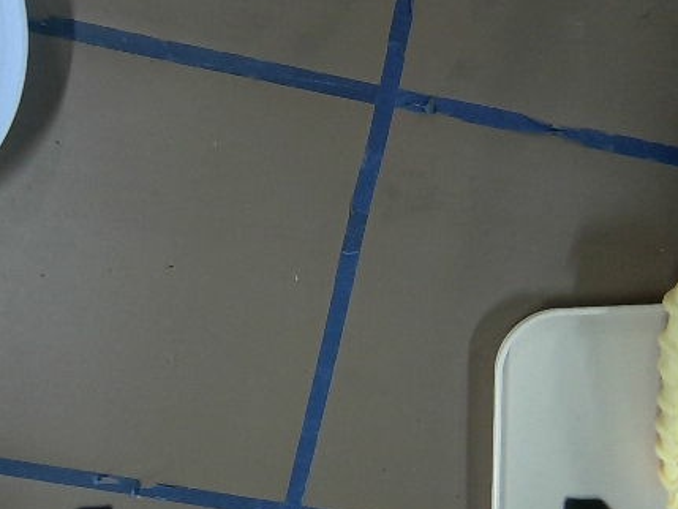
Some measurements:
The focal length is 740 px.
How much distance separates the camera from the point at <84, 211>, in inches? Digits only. 14.7
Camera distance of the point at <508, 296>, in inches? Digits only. 16.2
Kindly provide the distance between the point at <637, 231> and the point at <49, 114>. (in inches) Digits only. 12.5
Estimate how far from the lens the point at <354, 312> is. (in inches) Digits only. 15.8
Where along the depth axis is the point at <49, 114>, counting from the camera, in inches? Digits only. 14.3
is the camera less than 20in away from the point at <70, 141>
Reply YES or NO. YES
